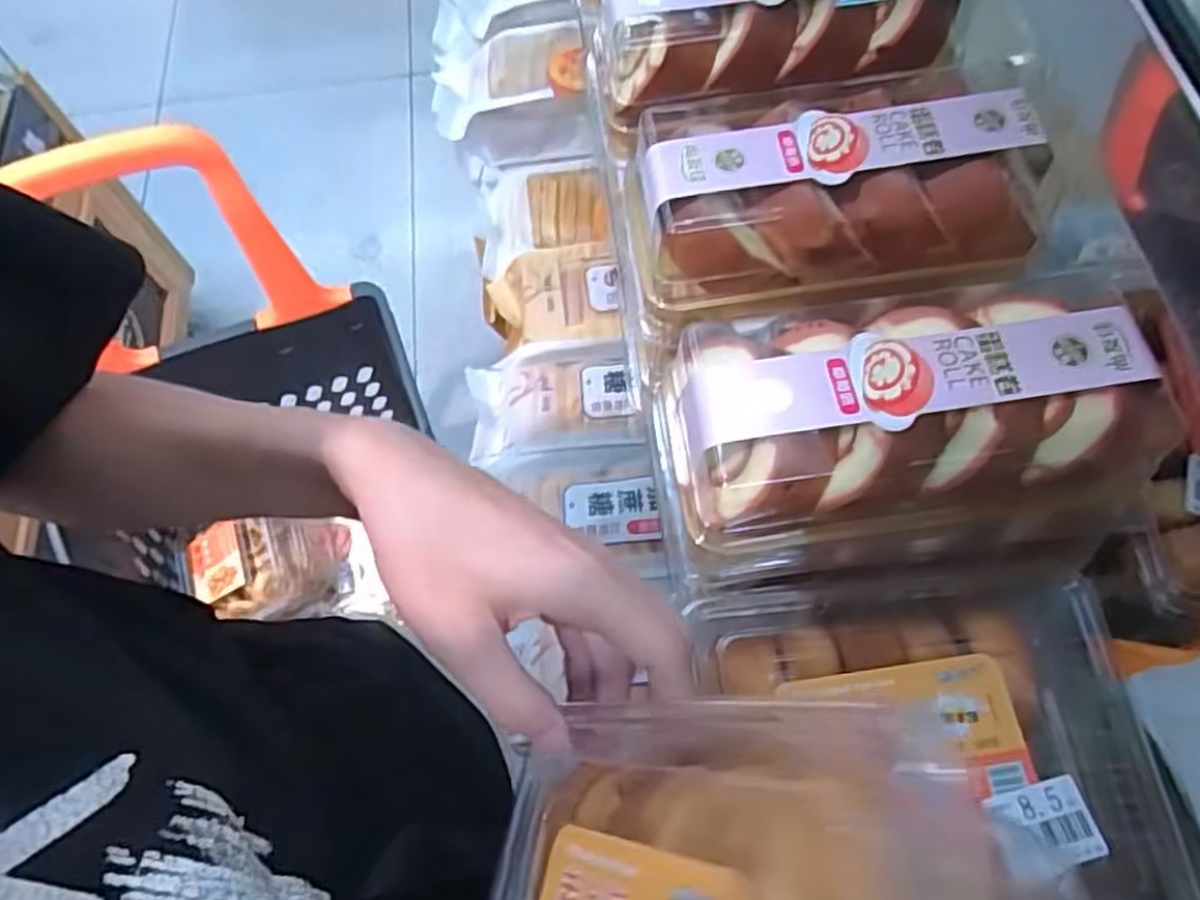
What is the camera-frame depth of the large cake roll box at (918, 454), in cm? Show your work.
Edges: (658, 487), (1182, 417)
Physical size parallel to the image plane ≈ 23.2 cm
Size in pixels = sqrt((1182 - 658)^2 + (487 - 417)^2) = 529 px
Focal length ≈ 780 px
Distance from the camera = focal length * physical size / size in pixels = 780 * 23.2 / 529 = 34.2 cm
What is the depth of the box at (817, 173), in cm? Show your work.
Edges: (633, 217), (1049, 155)
Physical size parallel to the image plane ≈ 20.7 cm
Size in pixels = sqrt((1049 - 633)^2 + (217 - 155)^2) = 421 px
Distance from the camera = focal length * physical size / size in pixels = 780 * 20.7 / 421 = 38.4 cm
